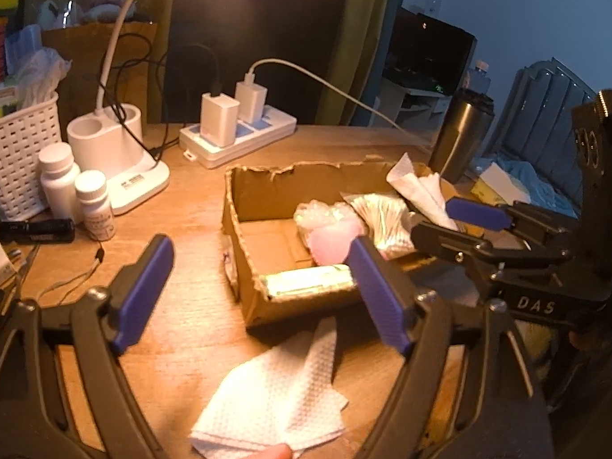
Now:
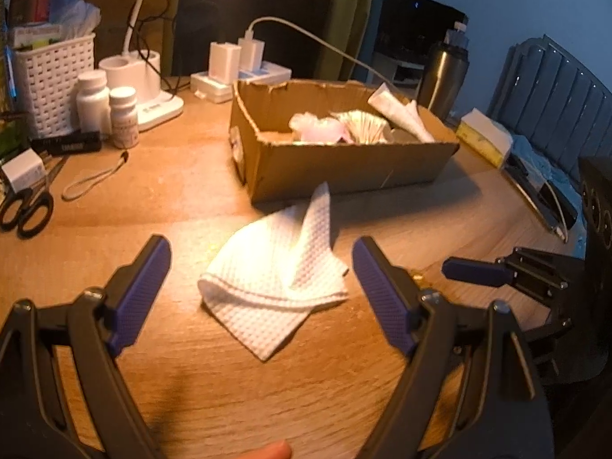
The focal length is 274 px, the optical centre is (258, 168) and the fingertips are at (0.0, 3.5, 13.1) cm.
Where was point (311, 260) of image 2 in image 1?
[309, 403]
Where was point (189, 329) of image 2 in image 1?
out of view
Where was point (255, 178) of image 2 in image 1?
[250, 314]
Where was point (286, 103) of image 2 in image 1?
[291, 188]
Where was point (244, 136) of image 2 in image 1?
[238, 259]
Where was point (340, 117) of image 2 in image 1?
[353, 201]
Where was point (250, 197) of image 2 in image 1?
[245, 323]
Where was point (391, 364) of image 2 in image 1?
out of view
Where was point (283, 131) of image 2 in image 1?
[287, 220]
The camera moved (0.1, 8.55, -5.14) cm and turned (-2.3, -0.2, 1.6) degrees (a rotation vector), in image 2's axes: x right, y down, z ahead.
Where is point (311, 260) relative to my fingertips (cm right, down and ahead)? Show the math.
Match in image 1: (309, 403)
Lens distortion: too large to triangulate
Depth by eye ≈ 18.9 cm
Right of the camera ≈ 3.9 cm
Down from the camera ≈ 6.7 cm
Offset = (right, down, depth) - fingertips = (3.9, 6.7, 18.9) - (0.0, 3.5, 13.1) = (3.9, 3.2, 5.8) cm
Would the fingertips close on that exact spot? no
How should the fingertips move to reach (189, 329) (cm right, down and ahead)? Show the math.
Match in image 1: out of view, so can't triangulate
Depth by eye ≈ 14.2 cm
Right of the camera ≈ -4.2 cm
Down from the camera ≈ 9.8 cm
Offset = (right, down, depth) - fingertips = (-4.2, 9.8, 14.2) - (0.0, 3.5, 13.1) = (-4.2, 6.3, 1.1) cm
Would the fingertips close on that exact spot? no
